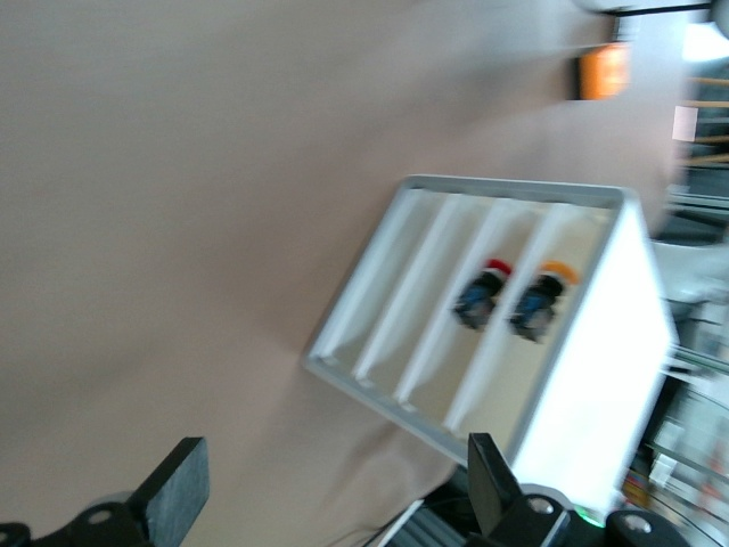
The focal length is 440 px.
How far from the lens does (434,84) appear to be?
1.925ft

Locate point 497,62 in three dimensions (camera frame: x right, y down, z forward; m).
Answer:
(0.193, -0.324, 0.657)

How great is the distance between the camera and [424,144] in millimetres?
601

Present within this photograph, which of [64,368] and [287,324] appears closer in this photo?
[64,368]

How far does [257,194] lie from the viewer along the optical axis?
46.3 centimetres

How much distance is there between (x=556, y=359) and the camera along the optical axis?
380 millimetres

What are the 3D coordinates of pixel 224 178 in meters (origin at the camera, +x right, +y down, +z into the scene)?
(-0.142, -0.099, 0.437)

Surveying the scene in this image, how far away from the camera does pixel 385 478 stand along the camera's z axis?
28.72 inches

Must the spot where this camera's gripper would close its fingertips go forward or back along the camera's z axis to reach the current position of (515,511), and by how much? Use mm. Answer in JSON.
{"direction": "back", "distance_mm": 60}

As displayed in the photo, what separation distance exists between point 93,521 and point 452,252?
46.8cm

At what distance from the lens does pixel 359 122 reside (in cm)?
52.4

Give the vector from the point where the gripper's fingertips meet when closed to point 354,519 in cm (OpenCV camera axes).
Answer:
(-1.1, 32.2, 53.7)

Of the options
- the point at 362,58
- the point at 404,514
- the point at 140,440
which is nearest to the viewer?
the point at 140,440

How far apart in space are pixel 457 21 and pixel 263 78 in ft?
0.996

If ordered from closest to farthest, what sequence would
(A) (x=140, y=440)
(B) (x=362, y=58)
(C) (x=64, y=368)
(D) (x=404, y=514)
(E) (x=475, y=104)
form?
(C) (x=64, y=368), (A) (x=140, y=440), (B) (x=362, y=58), (E) (x=475, y=104), (D) (x=404, y=514)

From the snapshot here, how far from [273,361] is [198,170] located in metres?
0.235

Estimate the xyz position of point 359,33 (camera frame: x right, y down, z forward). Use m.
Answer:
(-0.010, -0.276, 0.495)

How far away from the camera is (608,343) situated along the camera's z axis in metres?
0.450

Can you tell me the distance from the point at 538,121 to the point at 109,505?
817mm

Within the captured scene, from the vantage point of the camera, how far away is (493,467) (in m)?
0.124

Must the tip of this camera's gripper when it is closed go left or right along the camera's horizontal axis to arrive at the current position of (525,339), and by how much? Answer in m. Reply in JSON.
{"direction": "right", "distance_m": 0.166}

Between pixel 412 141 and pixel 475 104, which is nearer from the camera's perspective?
pixel 412 141

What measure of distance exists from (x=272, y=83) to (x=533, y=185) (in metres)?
0.288

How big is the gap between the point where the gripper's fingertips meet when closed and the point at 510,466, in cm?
25.8

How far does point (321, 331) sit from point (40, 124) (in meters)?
0.348

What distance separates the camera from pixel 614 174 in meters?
1.010

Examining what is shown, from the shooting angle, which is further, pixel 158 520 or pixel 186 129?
pixel 186 129
